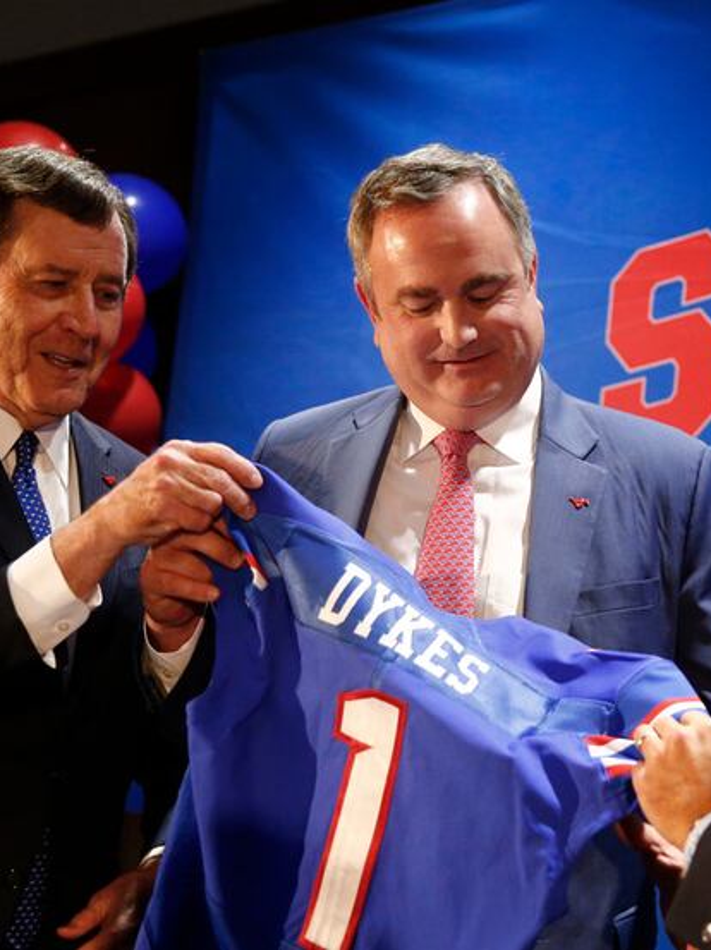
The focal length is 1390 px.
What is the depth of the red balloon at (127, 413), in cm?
418.0
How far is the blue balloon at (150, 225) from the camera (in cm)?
434.8
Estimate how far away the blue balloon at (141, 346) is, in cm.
442.6
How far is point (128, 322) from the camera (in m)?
4.082
